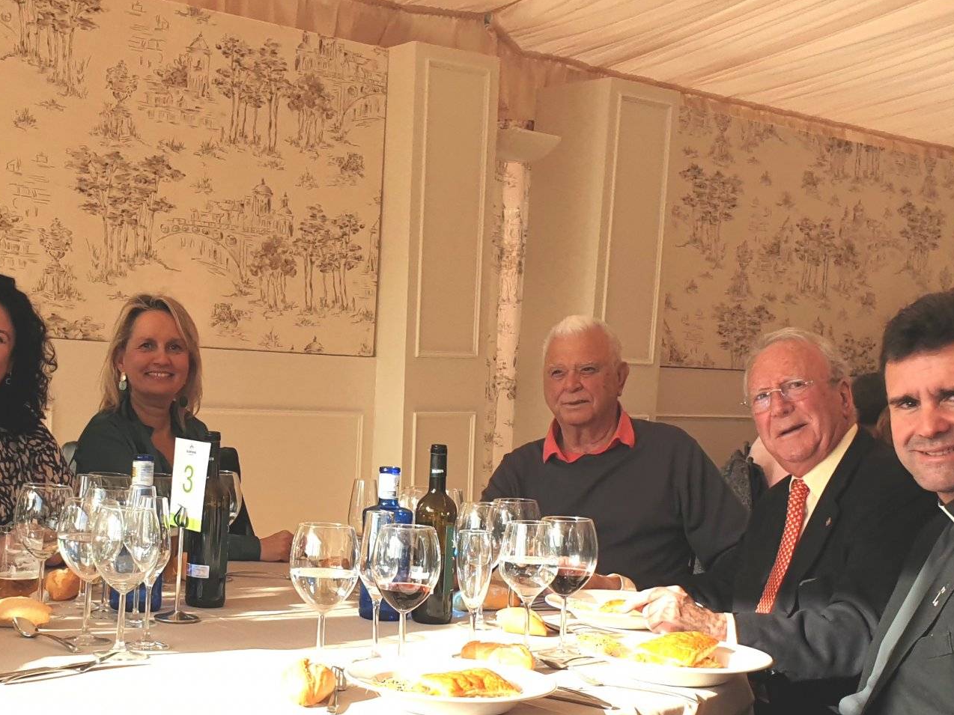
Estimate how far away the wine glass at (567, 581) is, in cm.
202.5
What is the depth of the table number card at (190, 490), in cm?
234.2
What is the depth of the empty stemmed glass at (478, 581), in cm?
204.9
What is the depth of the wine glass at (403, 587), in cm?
182.1
